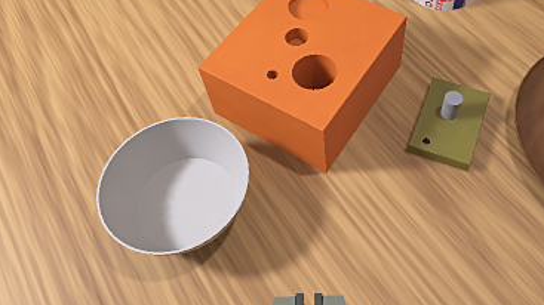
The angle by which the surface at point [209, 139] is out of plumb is 22°.
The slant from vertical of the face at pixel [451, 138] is 90°.
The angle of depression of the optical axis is 59°.
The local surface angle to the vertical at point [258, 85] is 89°.
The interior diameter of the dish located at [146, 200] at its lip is 4 inches.
